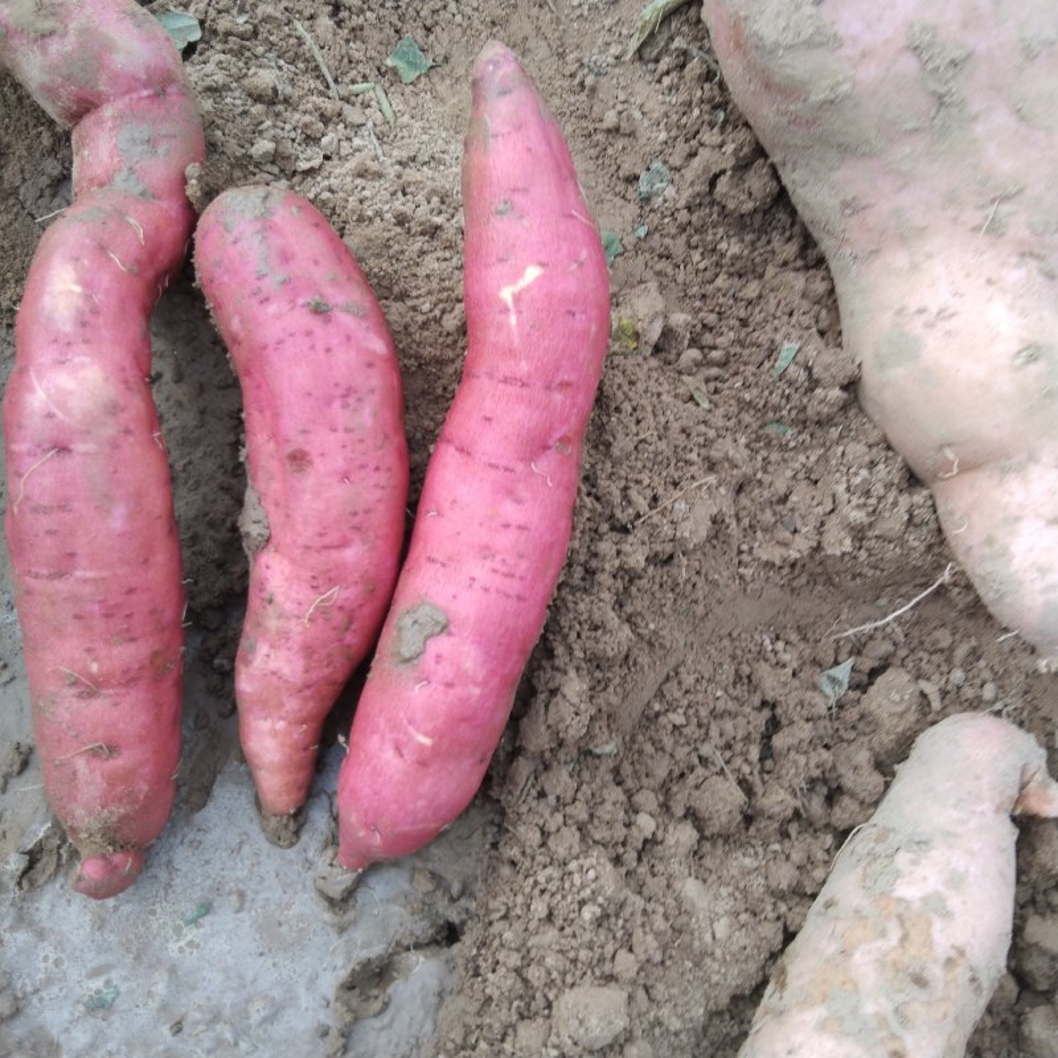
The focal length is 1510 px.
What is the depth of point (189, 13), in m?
0.452
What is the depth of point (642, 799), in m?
0.444
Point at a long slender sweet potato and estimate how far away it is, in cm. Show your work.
Location: (484, 479)
Edges: (411, 849), (517, 62)
Span in the image = √((517 - 411)² + (849 - 62)²) = 794 px
Physical span ≈ 21.5 cm
Depth = focal length × physical span / span in the image = 1510 × 21.5 / 794 = 40.9 cm
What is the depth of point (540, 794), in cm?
44.5
